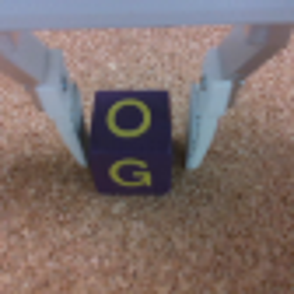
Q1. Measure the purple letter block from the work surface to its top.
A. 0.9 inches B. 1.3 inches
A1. B. 1.3 inches

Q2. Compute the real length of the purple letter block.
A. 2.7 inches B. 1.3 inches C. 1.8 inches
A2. C. 1.8 inches

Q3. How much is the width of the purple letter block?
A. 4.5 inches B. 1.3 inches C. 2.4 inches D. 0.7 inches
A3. B. 1.3 inches

